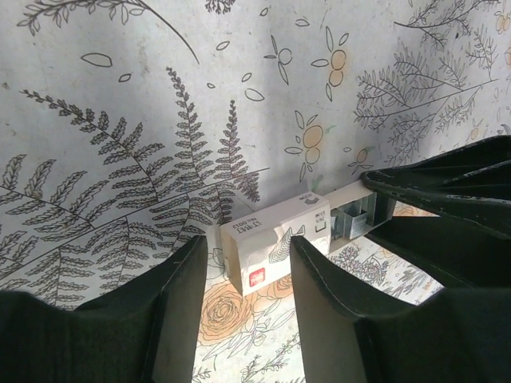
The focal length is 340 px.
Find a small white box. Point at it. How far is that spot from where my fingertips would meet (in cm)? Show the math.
Where the fingertips would meet: pixel (249, 238), depth ≈ 14.9 cm
Small white box: pixel (256, 235), depth ≈ 14.4 cm
Ahead = object depth - fingertip depth = 14.4 - 14.9 = -0.5 cm
Right of the fingertips ≈ 0.3 cm
Down from the fingertips ≈ -0.2 cm
Distance = √(ahead² + right² + down²) = √((-0.5)² + 0.3² + (-0.2)²) = 0.6 cm
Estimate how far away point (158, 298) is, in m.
0.077
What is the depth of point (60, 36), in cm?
9.6
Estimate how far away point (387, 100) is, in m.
0.189
